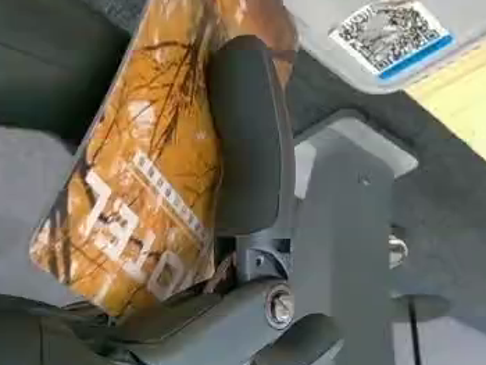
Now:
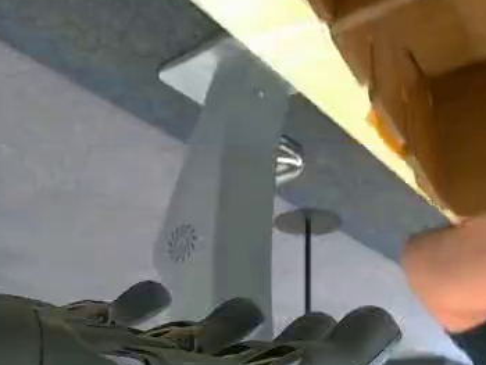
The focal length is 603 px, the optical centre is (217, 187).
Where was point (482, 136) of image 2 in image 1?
out of view
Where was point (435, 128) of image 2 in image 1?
out of view
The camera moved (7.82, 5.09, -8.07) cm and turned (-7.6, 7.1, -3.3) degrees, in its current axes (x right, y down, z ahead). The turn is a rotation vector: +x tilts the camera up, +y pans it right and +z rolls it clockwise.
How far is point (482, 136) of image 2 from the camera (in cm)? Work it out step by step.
Match in image 1: out of view, so can't triangulate
Depth ≈ 21.8 cm
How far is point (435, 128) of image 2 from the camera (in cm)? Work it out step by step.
Match in image 1: out of view, so can't triangulate
Depth ≈ 23.1 cm
